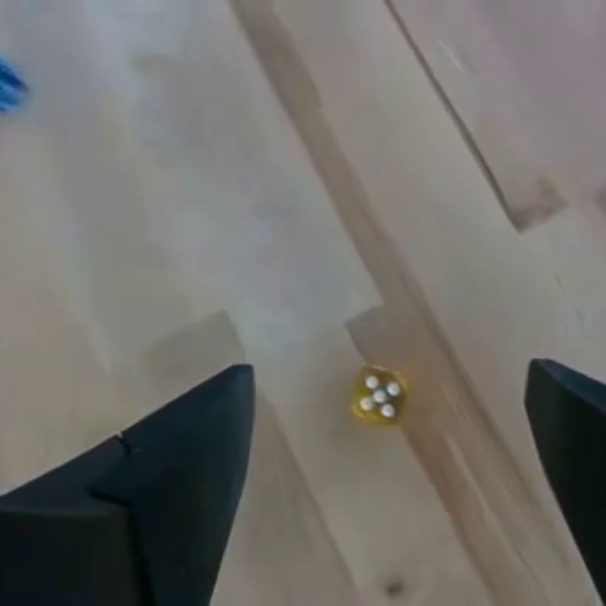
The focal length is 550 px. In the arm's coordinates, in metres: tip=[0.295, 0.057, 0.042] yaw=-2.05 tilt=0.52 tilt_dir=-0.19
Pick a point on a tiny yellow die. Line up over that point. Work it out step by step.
Tiny yellow die: pixel (381, 393)
Spot straight below the gripper: (414, 388)
Error right in the image ≈ -0.008 m
Error up in the image ≈ -0.001 m
Image right, in the arm's axes = (cos(yaw), sin(yaw)) = (cos(-2.05), sin(-2.05)) = (-0.461, -0.887)
Image up, in the arm's axes = (-sin(yaw), cos(yaw)) = (0.887, -0.461)
Move = error right × image right + error up × image up = -0.008 × (-0.461, -0.887) + (-0.001) × (0.887, -0.461) = (0.003, 0.008) m
Target = tip + move = (0.295, 0.057) + (0.003, 0.008) = (0.298, 0.065) m
Distance to move = √(0.003² + 0.008²) = 0.009 m
Lined up to begin with (within 0.02 m)? 0.009 < 0.02, so yes
